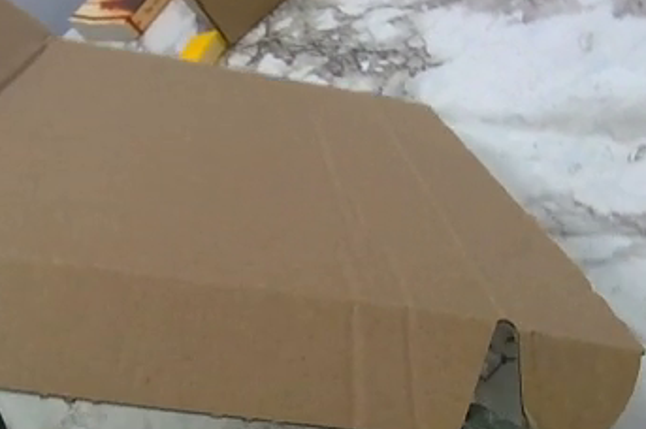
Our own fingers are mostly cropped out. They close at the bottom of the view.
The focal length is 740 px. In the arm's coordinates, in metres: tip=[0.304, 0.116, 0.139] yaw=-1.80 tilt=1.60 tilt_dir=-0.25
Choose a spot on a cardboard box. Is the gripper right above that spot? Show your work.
Cardboard box: at (257, 275)
Going straight down, the gripper lands at: (220, 416)
Error right in the image ≈ 0.024 m
Error up in the image ≈ 0.006 m
Image right, in the arm's axes = (cos(yaw), sin(yaw)) = (cos(-1.80), sin(-1.80)) = (-0.227, -0.974)
Image up, in the arm's axes = (-sin(yaw), cos(yaw)) = (0.974, -0.227)
Move = error right * image right + error up * image up = 0.024 * (-0.227, -0.974) + 0.006 * (0.974, -0.227) = (0.000, -0.025) m
Target = tip + move = (0.304, 0.116) + (0.000, -0.025) = (0.304, 0.091) m
Distance to move = sqrt(0.000^2 + (-0.025)^2) = 0.025 m
Lined up (within 0.02 m)? 0.025 >= 0.02, so no
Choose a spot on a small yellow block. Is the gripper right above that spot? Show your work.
Small yellow block: at (206, 47)
Going straight down, the gripper lands at: (220, 416)
Error right in the image ≈ -0.091 m
Error up in the image ≈ 0.414 m
Image right, in the arm's axes = (cos(yaw), sin(yaw)) = (cos(-1.80), sin(-1.80)) = (-0.227, -0.974)
Image up, in the arm's axes = (-sin(yaw), cos(yaw)) = (0.974, -0.227)
Move = error right * image right + error up * image up = -0.091 * (-0.227, -0.974) + 0.414 * (0.974, -0.227) = (0.424, -0.005) m
Target = tip + move = (0.304, 0.116) + (0.424, -0.005) = (0.728, 0.111) m
Distance to move = sqrt(0.424^2 + (-0.005)^2) = 0.424 m
Lined up (within 0.02 m)? 0.424 >= 0.02, so no
